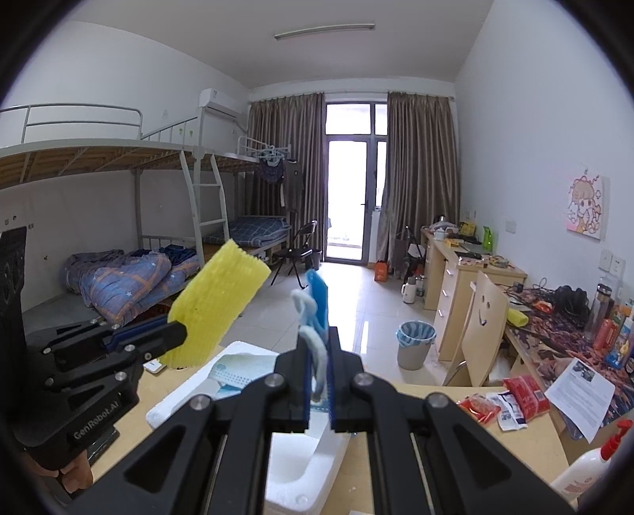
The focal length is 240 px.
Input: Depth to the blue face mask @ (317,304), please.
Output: Somewhere near 108 mm.
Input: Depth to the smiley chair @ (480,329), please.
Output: Somewhere near 794 mm.
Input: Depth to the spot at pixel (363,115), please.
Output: Somewhere near 3152 mm.
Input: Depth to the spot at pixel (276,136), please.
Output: Somewhere near 3443 mm.
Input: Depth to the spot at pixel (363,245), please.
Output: Somewhere near 3684 mm.
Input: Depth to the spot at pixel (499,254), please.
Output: Somewhere near 1659 mm.
